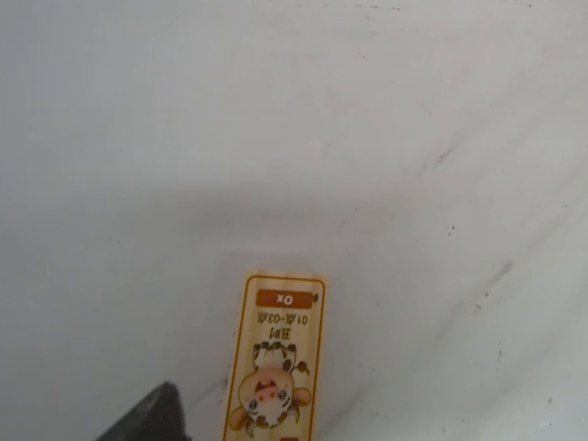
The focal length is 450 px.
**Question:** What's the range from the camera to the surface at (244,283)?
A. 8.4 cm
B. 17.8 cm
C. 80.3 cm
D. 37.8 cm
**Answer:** B.

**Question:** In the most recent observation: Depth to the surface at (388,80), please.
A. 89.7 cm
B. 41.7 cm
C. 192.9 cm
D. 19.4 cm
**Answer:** D.

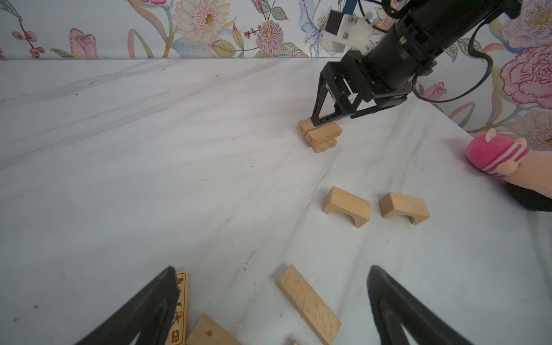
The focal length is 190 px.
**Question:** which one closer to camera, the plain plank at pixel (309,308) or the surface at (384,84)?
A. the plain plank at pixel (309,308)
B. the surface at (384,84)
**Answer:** A.

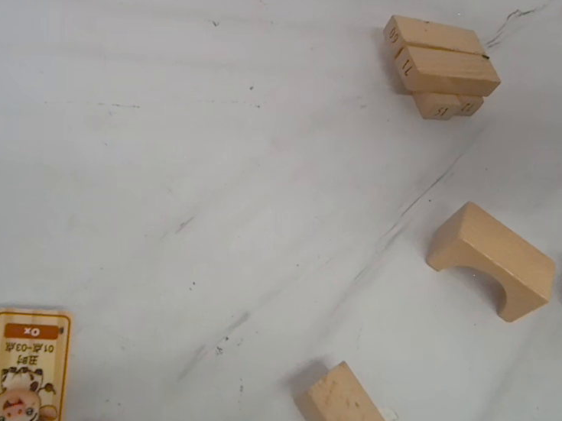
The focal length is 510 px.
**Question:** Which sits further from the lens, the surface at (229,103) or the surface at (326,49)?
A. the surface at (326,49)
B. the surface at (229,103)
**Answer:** A.

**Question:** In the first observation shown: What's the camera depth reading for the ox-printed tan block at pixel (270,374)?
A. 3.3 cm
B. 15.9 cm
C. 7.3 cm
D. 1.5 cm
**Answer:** B.

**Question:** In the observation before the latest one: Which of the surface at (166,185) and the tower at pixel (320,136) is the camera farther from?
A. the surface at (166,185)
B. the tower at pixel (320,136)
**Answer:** B.

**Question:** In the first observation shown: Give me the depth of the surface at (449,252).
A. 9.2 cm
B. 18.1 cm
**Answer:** B.

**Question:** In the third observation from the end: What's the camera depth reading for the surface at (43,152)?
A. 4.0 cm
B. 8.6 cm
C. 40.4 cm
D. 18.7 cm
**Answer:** D.

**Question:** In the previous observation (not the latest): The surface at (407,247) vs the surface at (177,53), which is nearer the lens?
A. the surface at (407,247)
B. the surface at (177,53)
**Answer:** A.

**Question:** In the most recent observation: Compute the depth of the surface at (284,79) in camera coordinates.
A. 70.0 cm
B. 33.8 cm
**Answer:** B.

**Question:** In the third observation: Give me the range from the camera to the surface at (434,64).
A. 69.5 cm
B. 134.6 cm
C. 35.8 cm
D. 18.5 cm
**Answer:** C.

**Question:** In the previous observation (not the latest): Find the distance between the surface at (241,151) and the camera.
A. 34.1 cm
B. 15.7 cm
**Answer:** A.

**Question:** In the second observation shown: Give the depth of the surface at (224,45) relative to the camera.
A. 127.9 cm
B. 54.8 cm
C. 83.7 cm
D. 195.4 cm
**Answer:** B.

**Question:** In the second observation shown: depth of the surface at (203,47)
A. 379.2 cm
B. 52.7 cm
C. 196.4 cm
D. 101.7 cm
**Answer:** B.

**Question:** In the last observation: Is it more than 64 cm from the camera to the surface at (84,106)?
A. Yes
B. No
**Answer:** B.

